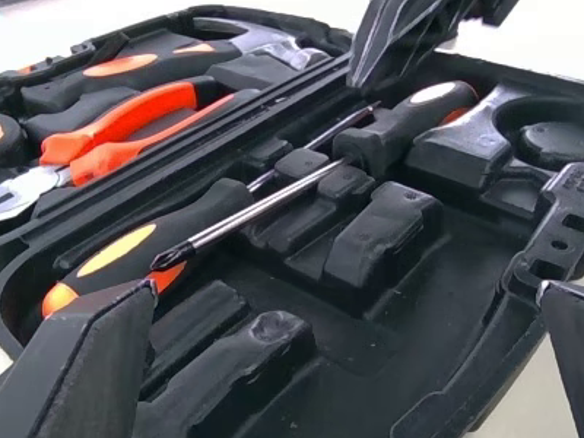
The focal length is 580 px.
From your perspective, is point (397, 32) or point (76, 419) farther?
point (397, 32)

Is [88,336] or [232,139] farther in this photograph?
[232,139]

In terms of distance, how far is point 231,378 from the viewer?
0.472ft

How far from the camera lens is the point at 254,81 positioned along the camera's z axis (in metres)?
0.298

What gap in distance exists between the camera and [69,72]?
12.42 inches

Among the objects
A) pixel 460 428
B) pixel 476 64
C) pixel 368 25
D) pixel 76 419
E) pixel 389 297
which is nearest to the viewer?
pixel 76 419

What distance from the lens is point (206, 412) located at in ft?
0.448

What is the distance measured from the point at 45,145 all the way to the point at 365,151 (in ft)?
0.439

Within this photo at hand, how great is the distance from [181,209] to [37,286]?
0.178 feet

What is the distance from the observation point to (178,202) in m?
0.215

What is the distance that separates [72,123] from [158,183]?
78 millimetres

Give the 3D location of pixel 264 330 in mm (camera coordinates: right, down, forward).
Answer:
(-8, 31, 158)

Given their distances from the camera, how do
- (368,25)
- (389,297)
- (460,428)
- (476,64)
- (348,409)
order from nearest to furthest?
1. (460,428)
2. (348,409)
3. (389,297)
4. (368,25)
5. (476,64)

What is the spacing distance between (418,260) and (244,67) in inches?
6.36

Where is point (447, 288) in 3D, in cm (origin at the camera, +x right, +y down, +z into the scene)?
(5.1, 2.3, 18.7)

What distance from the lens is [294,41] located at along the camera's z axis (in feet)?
1.108

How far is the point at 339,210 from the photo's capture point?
208 millimetres

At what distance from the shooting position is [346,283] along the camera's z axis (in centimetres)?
18.0

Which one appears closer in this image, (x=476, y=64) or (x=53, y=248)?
(x=53, y=248)

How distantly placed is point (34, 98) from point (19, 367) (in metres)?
0.251

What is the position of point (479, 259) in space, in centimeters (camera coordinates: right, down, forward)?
(6.5, 1.4, 19.8)

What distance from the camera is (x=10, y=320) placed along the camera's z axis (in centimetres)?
16.3

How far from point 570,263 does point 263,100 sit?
0.151m
